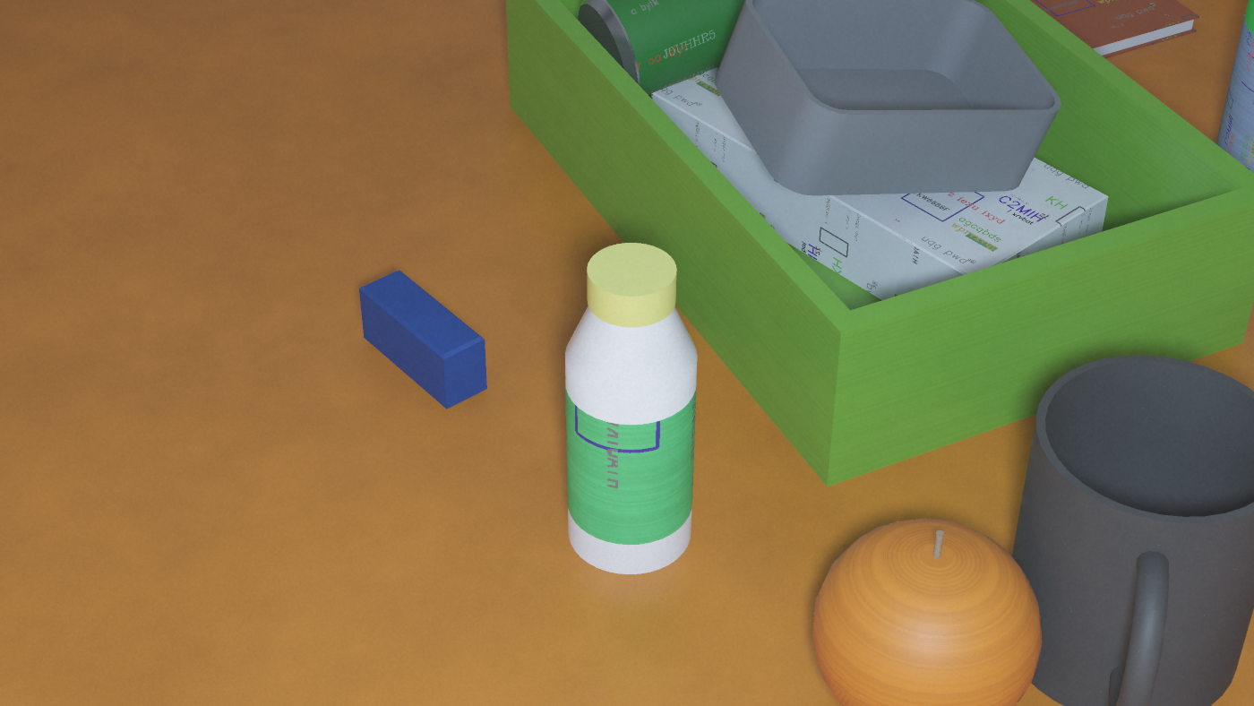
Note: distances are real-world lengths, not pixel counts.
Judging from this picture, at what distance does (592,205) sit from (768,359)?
0.16 meters

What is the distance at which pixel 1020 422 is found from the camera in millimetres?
807

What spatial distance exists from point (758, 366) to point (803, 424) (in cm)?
3.5

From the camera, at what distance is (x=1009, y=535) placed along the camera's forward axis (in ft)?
2.48

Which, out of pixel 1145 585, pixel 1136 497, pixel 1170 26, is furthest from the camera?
pixel 1170 26

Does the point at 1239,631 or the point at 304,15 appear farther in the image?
the point at 304,15

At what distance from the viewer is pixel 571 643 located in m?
0.71

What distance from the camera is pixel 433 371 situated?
80.5 cm

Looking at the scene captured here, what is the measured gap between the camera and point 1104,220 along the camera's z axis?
895 mm

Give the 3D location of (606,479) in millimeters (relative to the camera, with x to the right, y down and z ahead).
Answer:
(-7, 44, 713)

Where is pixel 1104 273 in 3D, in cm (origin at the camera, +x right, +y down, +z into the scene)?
(18.2, -3.0, 77.8)

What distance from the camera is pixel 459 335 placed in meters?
0.80

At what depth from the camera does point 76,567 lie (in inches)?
29.19

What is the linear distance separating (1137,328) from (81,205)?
1.525 feet

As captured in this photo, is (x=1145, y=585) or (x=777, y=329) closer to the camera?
(x=1145, y=585)

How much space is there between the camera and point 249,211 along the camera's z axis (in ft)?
3.00

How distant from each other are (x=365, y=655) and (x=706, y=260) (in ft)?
0.72
